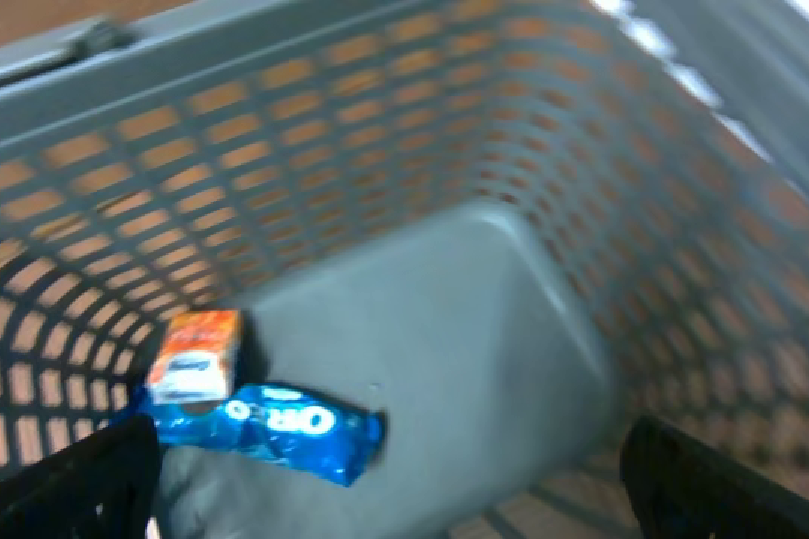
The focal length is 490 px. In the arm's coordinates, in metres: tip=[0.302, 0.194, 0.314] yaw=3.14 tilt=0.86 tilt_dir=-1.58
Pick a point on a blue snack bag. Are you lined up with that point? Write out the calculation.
Blue snack bag: at (273, 424)
Going straight down, the gripper lands at: (383, 467)
Offset right in the image ≈ -0.083 m
Offset up in the image ≈ 0.029 m
Image right, in the arm's axes = (cos(yaw), sin(yaw)) = (cos(3.14), sin(3.14)) = (-1.000, 0.002)
Image up, in the arm's axes = (-sin(yaw), cos(yaw)) = (-0.002, -1.000)
Move = offset right × image right + offset up × image up = -0.083 × (-1.000, 0.002) + 0.029 × (-0.002, -1.000) = (0.083, -0.029) m
Target = tip + move = (0.302, 0.194) + (0.083, -0.029) = (0.385, 0.165) m
Length of the move = √(0.083² + (-0.029)²) = 0.088 m
Lined up (within 0.02 m)? 0.088 ≥ 0.02, so no
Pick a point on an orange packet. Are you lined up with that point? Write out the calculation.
Orange packet: at (194, 367)
Going straight down, the gripper lands at: (383, 467)
Offset right in the image ≈ -0.136 m
Offset up in the image ≈ 0.064 m
Image right, in the arm's axes = (cos(yaw), sin(yaw)) = (cos(3.14), sin(3.14)) = (-1.000, 0.002)
Image up, in the arm's axes = (-sin(yaw), cos(yaw)) = (-0.002, -1.000)
Move = offset right × image right + offset up × image up = -0.136 × (-1.000, 0.002) + 0.064 × (-0.002, -1.000) = (0.136, -0.064) m
Target = tip + move = (0.302, 0.194) + (0.136, -0.064) = (0.438, 0.130) m
Length of the move = √(0.136² + (-0.064)²) = 0.150 m
Lined up (within 0.02 m)? 0.150 ≥ 0.02, so no
